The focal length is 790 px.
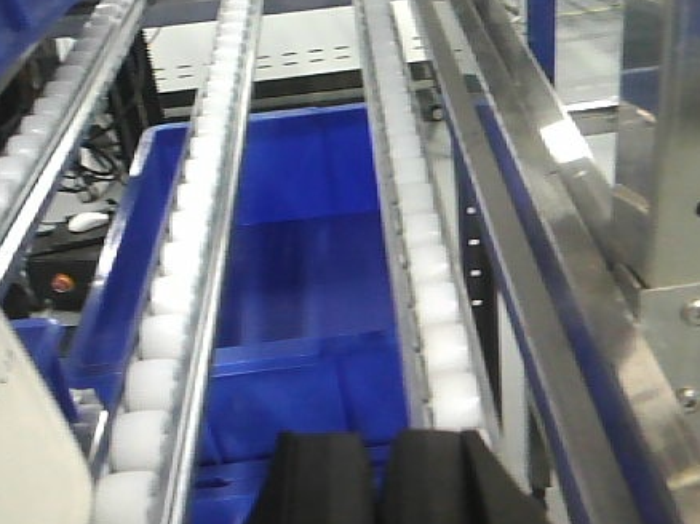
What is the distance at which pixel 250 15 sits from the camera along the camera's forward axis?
82.5 centimetres

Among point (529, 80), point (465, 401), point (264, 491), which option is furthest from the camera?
point (529, 80)

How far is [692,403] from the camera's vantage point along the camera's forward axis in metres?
0.369

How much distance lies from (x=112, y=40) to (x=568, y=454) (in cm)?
68.5

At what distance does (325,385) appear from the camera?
29.70 inches

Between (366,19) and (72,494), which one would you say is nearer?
(72,494)

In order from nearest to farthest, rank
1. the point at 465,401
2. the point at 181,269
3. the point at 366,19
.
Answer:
the point at 465,401, the point at 181,269, the point at 366,19

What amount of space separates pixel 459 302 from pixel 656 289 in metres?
0.104

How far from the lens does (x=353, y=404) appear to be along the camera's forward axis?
771 mm

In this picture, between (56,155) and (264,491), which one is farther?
(56,155)

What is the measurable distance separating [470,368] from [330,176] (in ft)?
2.366

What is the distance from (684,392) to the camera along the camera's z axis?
1.196ft

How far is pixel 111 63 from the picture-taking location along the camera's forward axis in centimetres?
80.1

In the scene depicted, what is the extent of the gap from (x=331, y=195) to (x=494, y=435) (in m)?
0.782

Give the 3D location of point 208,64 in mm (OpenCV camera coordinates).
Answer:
(-125, -175, 713)

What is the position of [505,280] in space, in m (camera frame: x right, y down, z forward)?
(0.083, 0.010, 0.419)

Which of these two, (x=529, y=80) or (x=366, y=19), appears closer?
(x=529, y=80)

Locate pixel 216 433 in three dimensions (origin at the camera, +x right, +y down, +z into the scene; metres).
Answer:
(-0.131, 0.169, 0.783)

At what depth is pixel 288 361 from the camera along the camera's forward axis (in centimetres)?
73.4

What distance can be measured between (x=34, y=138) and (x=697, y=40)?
508mm

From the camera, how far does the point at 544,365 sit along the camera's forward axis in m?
0.369

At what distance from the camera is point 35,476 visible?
0.934ft

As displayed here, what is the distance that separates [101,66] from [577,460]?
635 mm
